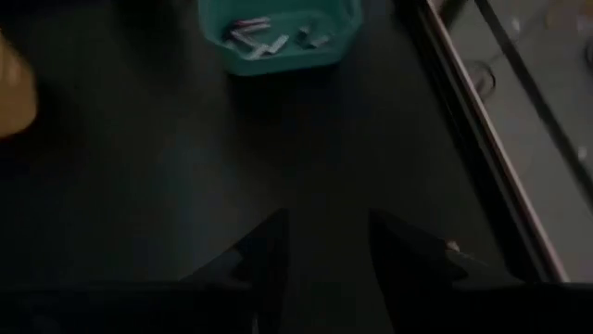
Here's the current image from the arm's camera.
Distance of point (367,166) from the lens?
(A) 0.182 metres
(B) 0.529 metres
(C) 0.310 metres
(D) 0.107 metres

(C) 0.310 metres

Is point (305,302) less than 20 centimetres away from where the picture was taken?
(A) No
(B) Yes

(A) No

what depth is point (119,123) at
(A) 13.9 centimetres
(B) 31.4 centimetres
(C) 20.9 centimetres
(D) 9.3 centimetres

(B) 31.4 centimetres

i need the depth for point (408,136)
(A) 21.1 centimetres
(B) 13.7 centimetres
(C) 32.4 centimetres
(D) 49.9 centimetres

(C) 32.4 centimetres

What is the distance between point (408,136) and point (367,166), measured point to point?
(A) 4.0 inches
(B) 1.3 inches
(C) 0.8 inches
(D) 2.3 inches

(D) 2.3 inches

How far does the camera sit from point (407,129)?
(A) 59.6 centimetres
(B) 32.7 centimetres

(B) 32.7 centimetres

